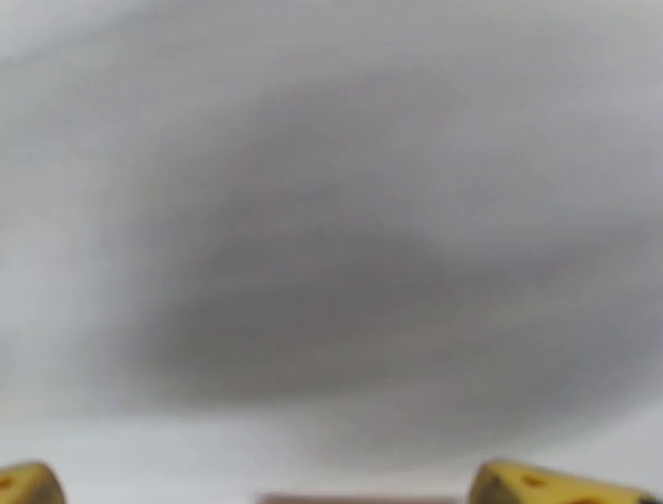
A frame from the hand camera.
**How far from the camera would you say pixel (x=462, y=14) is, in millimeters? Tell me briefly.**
From the viewpoint of this photo, pixel (x=462, y=14) is 129 millimeters away.

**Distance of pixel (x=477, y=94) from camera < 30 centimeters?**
yes

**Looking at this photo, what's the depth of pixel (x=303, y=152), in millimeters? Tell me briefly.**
The depth of pixel (x=303, y=152) is 130 millimeters.

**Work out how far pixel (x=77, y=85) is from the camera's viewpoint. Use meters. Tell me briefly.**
Looking through the camera, pixel (x=77, y=85) is about 0.127 meters away.

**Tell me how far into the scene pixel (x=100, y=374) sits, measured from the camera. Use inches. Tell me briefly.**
The depth of pixel (x=100, y=374) is 5.2 inches.

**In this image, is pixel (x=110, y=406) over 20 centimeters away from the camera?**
no

